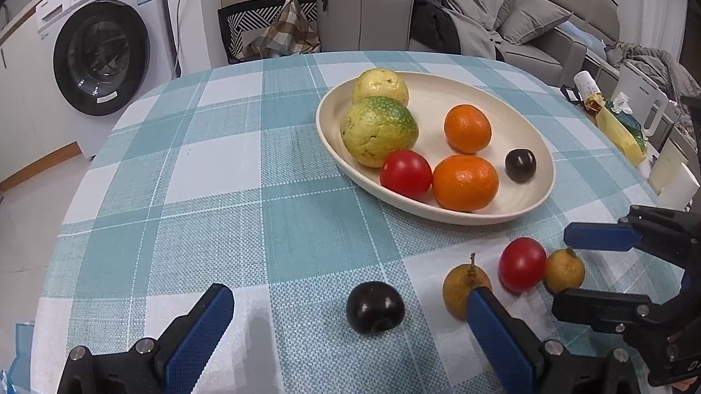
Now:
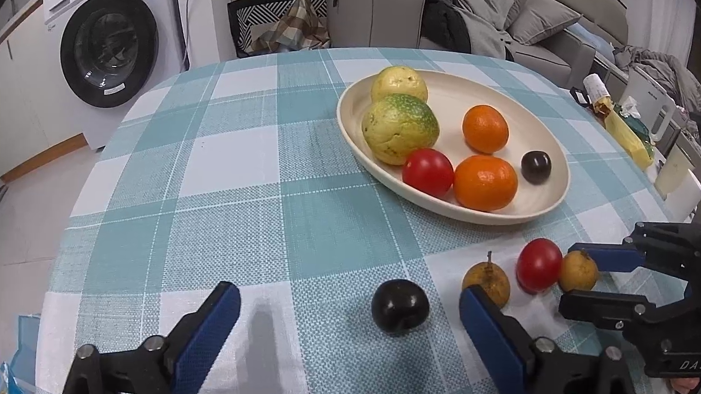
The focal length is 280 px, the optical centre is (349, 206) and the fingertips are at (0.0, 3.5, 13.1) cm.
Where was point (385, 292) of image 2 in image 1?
[360, 294]
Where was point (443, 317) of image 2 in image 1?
[421, 319]
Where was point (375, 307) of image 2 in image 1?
[349, 310]
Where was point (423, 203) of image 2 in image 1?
[401, 205]
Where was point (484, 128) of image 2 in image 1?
[465, 127]
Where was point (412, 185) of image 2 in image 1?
[389, 188]
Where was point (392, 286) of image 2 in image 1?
[366, 288]
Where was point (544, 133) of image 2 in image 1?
[530, 131]
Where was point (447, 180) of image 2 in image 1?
[425, 181]
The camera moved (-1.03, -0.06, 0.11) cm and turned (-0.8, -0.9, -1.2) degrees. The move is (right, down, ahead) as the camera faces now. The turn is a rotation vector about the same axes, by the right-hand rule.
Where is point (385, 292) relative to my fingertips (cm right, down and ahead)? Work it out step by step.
Same point in image 1: (360, 294)
Lens distortion: too large to triangulate
Estimated depth ~ 11.6 cm
Right of the camera ~ 1.6 cm
Down from the camera ~ 3.7 cm
From the fingertips = (right, down, depth) - fingertips = (1.6, 3.7, 11.6) - (0.0, 3.5, 13.1) = (1.6, 0.2, -1.5) cm
Would the fingertips close on that exact spot? yes
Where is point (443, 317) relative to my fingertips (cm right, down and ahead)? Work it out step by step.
Same point in image 1: (421, 319)
Lens distortion: too large to triangulate
Estimated depth ~ 12.8 cm
Right of the camera ~ 4.8 cm
Down from the camera ~ 5.6 cm
From the fingertips = (right, down, depth) - fingertips = (4.8, 5.6, 12.8) - (0.0, 3.5, 13.1) = (4.8, 2.1, -0.3) cm
Would the fingertips close on that exact spot? no
